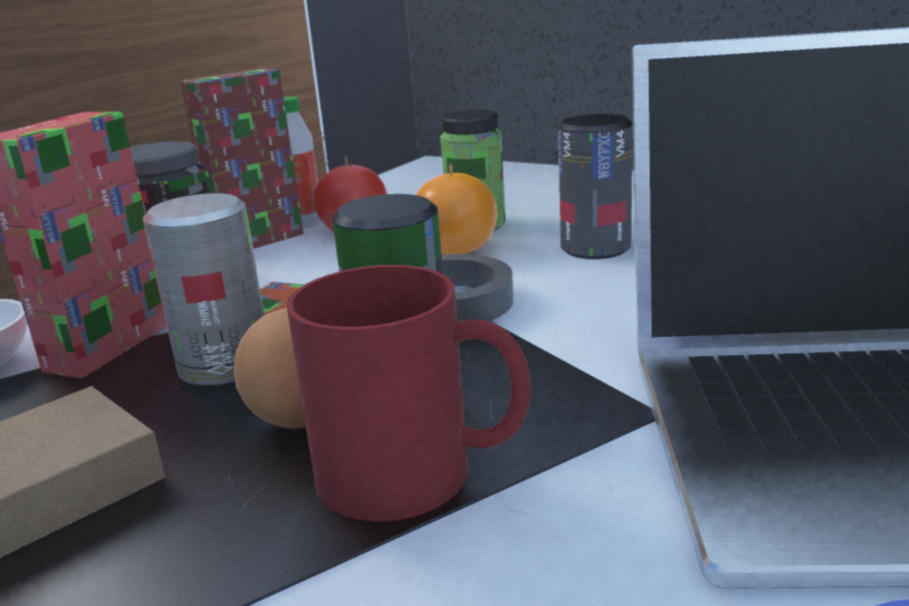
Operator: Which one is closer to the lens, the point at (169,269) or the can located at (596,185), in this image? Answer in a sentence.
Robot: For the point at (169,269) versus the can located at (596,185), closer to the camera is the point at (169,269).
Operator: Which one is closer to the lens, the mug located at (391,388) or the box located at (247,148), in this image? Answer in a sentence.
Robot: For the mug located at (391,388) versus the box located at (247,148), closer to the camera is the mug.
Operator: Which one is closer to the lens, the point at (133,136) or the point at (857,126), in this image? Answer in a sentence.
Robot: For the point at (133,136) versus the point at (857,126), closer to the camera is the point at (857,126).
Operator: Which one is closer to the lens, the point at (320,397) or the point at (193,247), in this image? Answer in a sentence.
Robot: For the point at (320,397) versus the point at (193,247), closer to the camera is the point at (320,397).
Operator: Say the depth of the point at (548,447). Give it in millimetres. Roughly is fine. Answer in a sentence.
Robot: The distance from the camera to the point at (548,447) is 468 millimeters.
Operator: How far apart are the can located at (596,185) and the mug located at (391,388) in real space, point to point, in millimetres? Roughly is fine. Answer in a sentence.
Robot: The actual distance between the can located at (596,185) and the mug located at (391,388) is close to 394 millimeters.
